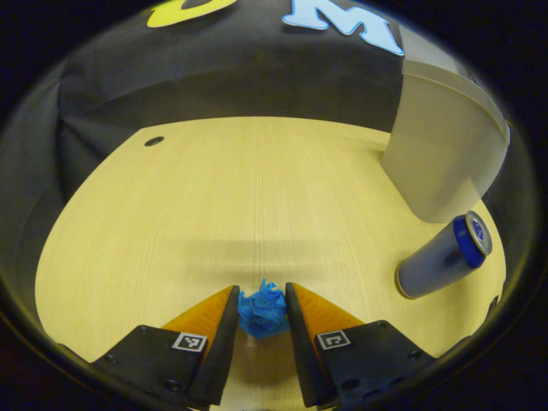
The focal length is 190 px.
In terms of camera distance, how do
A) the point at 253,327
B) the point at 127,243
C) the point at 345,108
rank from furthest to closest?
the point at 345,108, the point at 127,243, the point at 253,327

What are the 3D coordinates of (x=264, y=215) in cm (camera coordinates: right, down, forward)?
(-1.2, 1.4, 23.2)

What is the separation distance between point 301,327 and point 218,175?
0.871 feet

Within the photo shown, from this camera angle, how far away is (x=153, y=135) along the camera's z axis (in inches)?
16.16

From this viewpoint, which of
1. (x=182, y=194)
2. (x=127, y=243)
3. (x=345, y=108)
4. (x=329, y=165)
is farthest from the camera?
(x=345, y=108)

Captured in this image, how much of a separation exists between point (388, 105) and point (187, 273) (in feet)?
2.29

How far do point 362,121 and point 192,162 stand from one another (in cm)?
52.5

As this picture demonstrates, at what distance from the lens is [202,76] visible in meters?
0.35

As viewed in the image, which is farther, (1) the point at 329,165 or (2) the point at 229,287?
(1) the point at 329,165

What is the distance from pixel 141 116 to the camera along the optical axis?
40.6cm

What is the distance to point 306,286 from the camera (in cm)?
16.9

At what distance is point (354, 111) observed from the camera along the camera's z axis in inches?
17.90

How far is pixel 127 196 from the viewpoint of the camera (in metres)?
0.23

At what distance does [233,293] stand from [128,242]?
170 millimetres

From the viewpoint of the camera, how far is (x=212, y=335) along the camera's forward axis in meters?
0.07

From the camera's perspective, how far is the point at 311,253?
0.20 metres

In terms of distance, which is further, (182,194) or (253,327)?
(182,194)

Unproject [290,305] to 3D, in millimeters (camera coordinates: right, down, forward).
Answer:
(13, 79, 110)

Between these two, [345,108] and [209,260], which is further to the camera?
[345,108]

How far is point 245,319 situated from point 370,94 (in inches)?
25.44

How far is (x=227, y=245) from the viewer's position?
0.20 meters

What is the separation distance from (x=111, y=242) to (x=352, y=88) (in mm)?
677

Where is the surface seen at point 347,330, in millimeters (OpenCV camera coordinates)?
(38, 68, 64)
